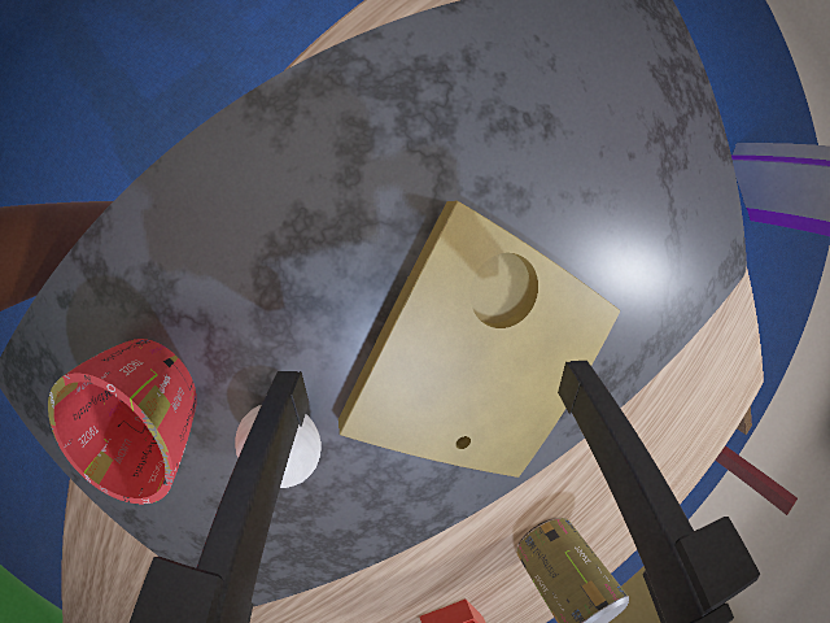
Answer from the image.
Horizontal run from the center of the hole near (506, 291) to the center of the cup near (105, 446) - 8.7 in
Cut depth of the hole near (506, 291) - 0.4 in
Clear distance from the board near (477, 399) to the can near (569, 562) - 4.3 in
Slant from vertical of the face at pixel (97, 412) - 7 deg
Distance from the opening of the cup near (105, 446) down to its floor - 2.3 in
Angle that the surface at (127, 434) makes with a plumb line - 8 deg
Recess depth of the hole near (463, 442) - 0.3 in
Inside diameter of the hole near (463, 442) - 0.4 in
